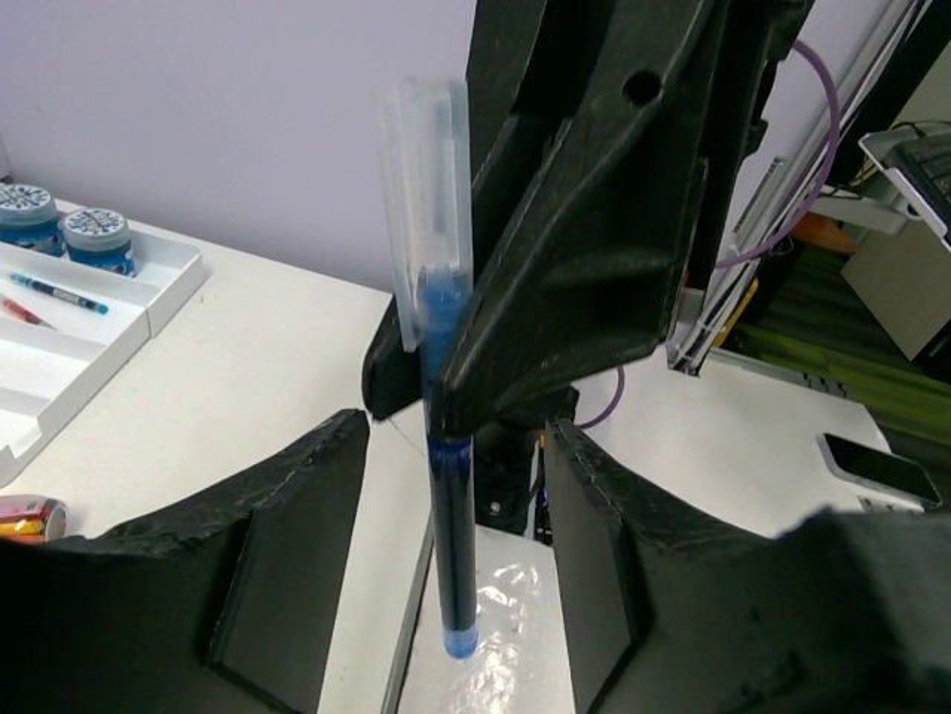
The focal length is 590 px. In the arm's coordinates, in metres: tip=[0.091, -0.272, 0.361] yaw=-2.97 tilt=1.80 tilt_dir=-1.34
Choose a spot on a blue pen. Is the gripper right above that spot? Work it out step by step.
Blue pen: pixel (424, 115)
Where the gripper would land: (451, 427)
Offset right in the picture ≈ -0.021 m
Offset up in the picture ≈ -0.020 m (as if seen from straight overhead; perspective puts the point's pixel above the landing spot)
Picture right, in the arm's axes = (cos(yaw), sin(yaw)) = (cos(-2.97), sin(-2.97)) = (-0.985, -0.171)
Picture up, in the arm's axes = (-sin(yaw), cos(yaw)) = (0.171, -0.985)
Move = offset right × picture right + offset up × picture up = -0.021 × (-0.985, -0.171) + (-0.020) × (0.171, -0.985) = (0.017, 0.023) m
New position = tip + move = (0.091, -0.272) + (0.017, 0.023) = (0.108, -0.249) m
Length of the move = √(0.017² + 0.023²) = 0.029 m
Lined up (within 0.02 m)? 0.029 ≥ 0.02, so no
